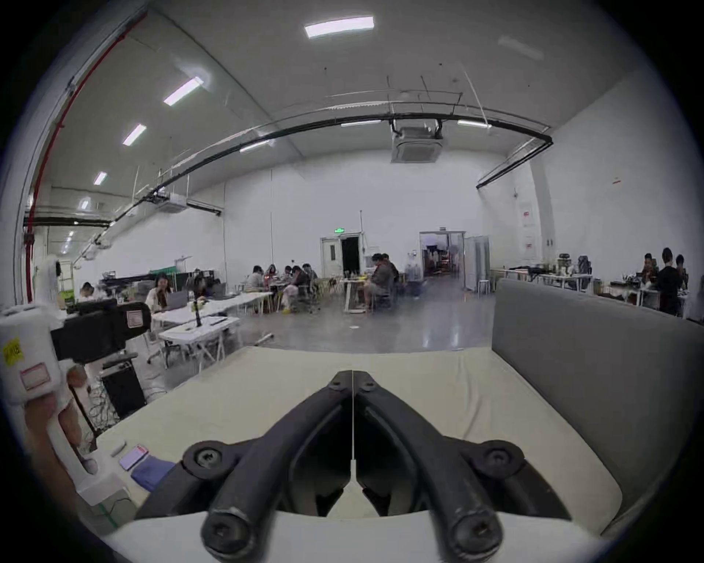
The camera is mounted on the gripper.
Work out how far the spot at (x=499, y=210) is from the spot at (x=443, y=116). Give it in m. Tell me briefly.
Answer:
roughly 5.02 metres
The spot at (x=499, y=210) and the spot at (x=277, y=351): which is further from the camera? Answer in a sentence.
Answer:
I think the spot at (x=499, y=210).
How far apart are the spot at (x=277, y=351) and the spot at (x=207, y=205) in real space, point to point? Give it in m. Tell me briefly.
Answer:
Best guess: 8.55 metres.
I need the actual distance from the spot at (x=380, y=161) to the spot at (x=530, y=230), not the on-screen one. Give it in m. Tell me briefly.
Answer:
Estimated: 5.83 metres.
